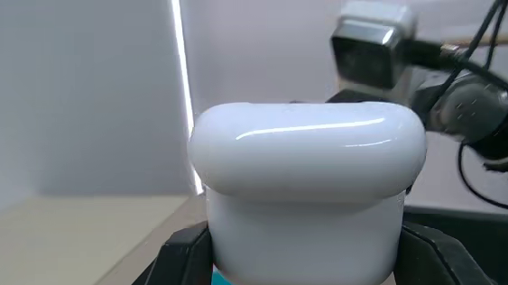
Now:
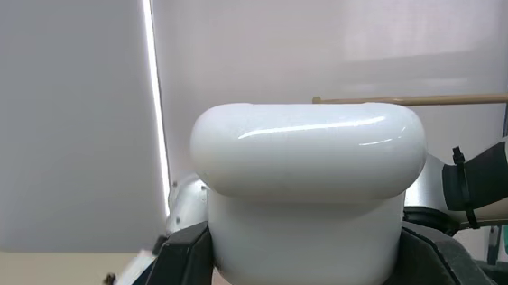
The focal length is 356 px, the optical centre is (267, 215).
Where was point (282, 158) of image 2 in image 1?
moved
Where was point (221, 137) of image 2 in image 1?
moved
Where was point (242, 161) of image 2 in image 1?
moved
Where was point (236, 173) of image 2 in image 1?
moved
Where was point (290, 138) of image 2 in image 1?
moved
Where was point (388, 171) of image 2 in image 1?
on the gripper
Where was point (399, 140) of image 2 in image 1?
on the gripper
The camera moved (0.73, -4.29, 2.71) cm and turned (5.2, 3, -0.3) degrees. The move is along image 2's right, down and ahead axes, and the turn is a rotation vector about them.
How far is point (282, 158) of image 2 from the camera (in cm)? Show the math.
Same point in image 1: it moved, so can't triangulate
Depth ≈ 7.3 cm
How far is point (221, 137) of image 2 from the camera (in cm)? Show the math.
Same point in image 1: it moved, so can't triangulate
Depth ≈ 7.4 cm
